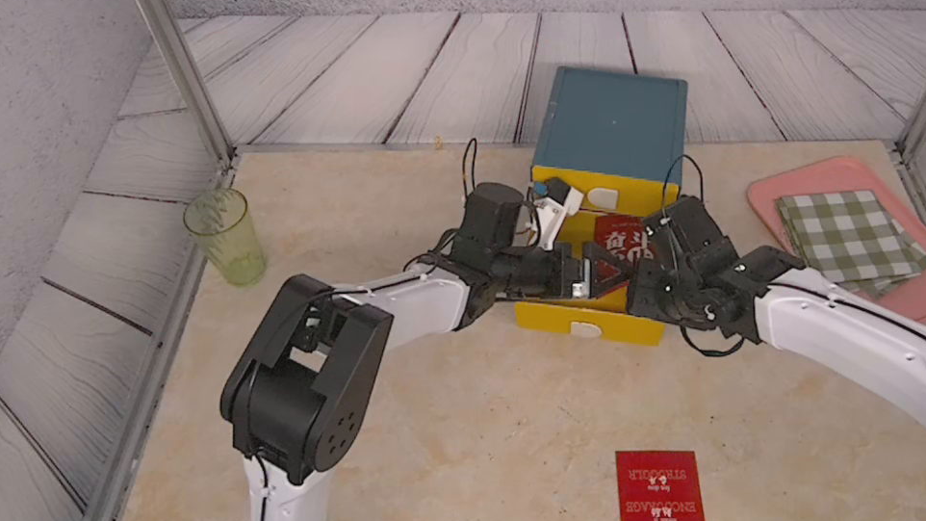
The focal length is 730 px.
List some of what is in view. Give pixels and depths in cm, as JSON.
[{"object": "red postcard", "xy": [661, 520], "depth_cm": 84.2}, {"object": "green checkered cloth", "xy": [853, 236], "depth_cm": 109.5}, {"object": "green transparent plastic cup", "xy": [242, 263], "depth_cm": 103.6}]
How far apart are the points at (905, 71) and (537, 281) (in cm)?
73.5
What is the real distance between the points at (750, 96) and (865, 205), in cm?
24.9
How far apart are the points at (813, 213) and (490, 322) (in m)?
0.526
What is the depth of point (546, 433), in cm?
91.6
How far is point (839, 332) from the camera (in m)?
0.560
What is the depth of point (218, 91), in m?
1.184
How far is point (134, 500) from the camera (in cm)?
86.9
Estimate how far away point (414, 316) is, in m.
0.649
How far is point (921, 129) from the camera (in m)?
1.216
